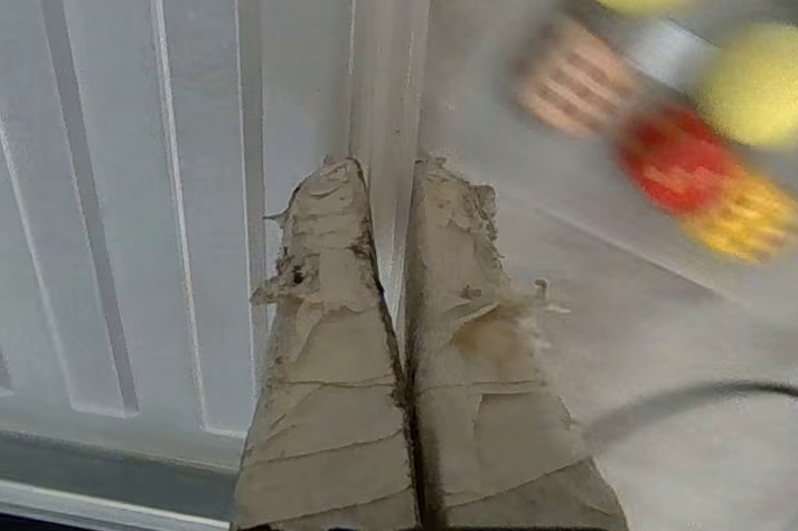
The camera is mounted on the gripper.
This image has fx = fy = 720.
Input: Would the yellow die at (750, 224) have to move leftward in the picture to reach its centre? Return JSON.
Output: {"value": "yes"}
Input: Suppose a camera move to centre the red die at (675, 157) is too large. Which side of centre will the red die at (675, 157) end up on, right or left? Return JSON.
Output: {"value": "left"}
